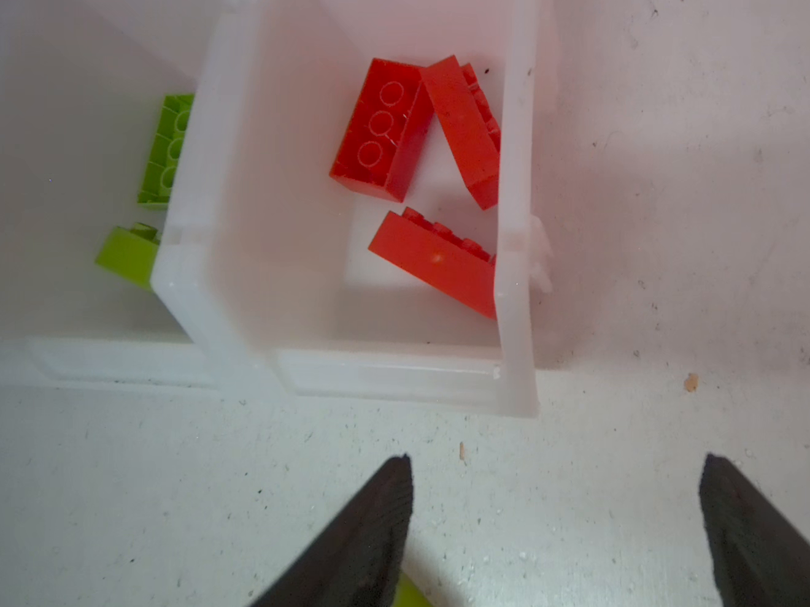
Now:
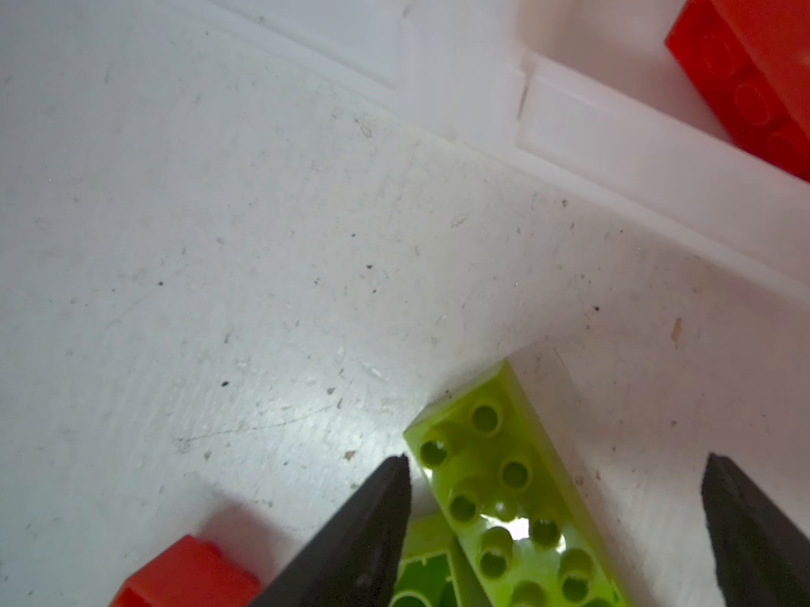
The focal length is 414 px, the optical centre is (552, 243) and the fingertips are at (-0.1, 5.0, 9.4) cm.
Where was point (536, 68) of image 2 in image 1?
[277, 356]
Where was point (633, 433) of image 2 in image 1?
[455, 540]
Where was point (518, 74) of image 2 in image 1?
[263, 367]
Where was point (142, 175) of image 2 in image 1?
[113, 488]
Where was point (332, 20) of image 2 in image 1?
[178, 367]
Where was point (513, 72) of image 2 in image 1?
[260, 367]
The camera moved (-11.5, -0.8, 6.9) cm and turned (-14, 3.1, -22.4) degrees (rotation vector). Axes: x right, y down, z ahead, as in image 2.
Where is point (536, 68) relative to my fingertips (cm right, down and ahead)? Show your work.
Same point in image 1: (277, 356)
Lens distortion: small
Corrected for the turn = (277, 356) rotated by (14, -3.1, 22.4) degrees = (242, 137)
Parallax in x = 242 − 536 = -294 px
Pixels from centre = 242 − 552 = -310 px
Depth = (focal length × move right − pixels from centre × move ahead) ÷ parallax = (414 × (-11.5) − (-310) × 6.9) ÷ (-294) = (-4761 − (-2139)) ÷ (-294) = -2622 ÷ (-294) = 8.9 cm
Right of the camera ≈ -0.3 cm
Down from the camera ≈ -3.5 cm
From the fingertips = (right, down, depth) − fingertips = (-0.3, -3.5, 8.9) − (-0.1, 5.0, 9.4) = (-0.2, -8.5, -0.5) cm
Between the fingers? no
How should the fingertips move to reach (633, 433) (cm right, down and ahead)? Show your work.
Same point in image 1: (455, 540)
Lens distortion: small
Corrected for the turn = (455, 540) rotated by (14, -3.1, 22.4) degrees = (366, 359)
Parallax in x = 366 − 633 = -267 px
Pixels from centre = 366 − 552 = -186 px
Depth = (focal length × move right − pixels from centre × move ahead) ÷ parallax = (414 × (-11.5) − (-186) × 6.9) ÷ (-267) = (-4761 − (-1283.4)) ÷ (-267) = -3477.6 ÷ (-267) = 13.0 cm
Right of the camera ≈ 2.6 cm
Down from the camera ≈ 5.6 cm
From the fingertips = (right, down, depth) − fingertips = (2.6, 5.6, 13.0) − (-0.1, 5.0, 9.4) = (2.7, 0.6, 3.6) cm
Between the fingers? no
